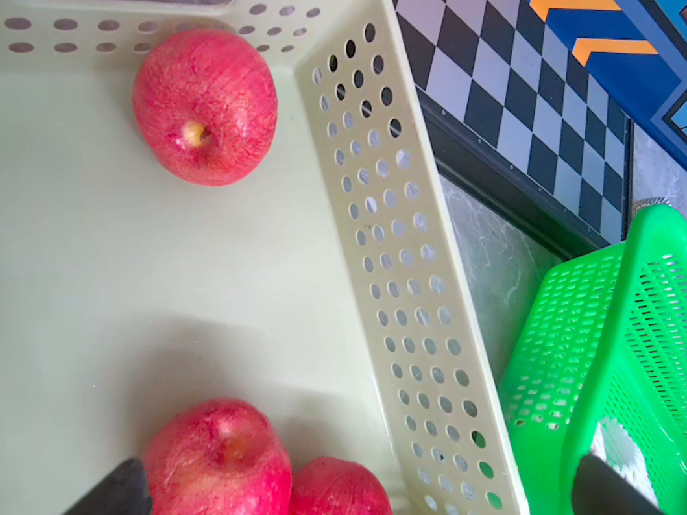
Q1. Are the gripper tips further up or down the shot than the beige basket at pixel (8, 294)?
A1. Down.

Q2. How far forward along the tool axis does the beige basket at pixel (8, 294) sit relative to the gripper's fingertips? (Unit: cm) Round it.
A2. Roughly 8 centimetres.

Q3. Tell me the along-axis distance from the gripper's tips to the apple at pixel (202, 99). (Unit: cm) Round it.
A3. Roughly 11 centimetres.

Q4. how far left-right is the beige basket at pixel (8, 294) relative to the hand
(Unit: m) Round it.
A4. 0.14 metres left.

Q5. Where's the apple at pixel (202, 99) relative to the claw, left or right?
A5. Left.

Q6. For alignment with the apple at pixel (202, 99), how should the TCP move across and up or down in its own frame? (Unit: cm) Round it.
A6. 6 centimetres left / 5 centimetres up.

